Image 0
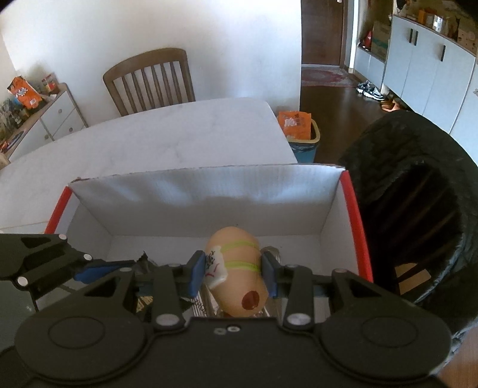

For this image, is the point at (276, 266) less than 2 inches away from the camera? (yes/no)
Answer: No.
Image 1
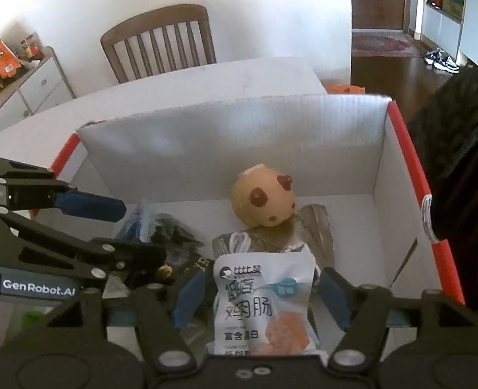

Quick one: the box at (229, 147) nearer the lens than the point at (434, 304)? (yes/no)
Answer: No.
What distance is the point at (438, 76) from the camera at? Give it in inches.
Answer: About 68.9 inches.
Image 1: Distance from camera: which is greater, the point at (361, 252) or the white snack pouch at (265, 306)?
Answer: The point at (361, 252).
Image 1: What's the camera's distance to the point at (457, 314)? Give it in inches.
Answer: About 2.5 inches.
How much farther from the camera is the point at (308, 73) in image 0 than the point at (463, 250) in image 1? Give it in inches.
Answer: 65.8 inches.
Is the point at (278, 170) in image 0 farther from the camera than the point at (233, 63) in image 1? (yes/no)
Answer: No.
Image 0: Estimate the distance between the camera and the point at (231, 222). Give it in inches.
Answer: About 9.1 inches.
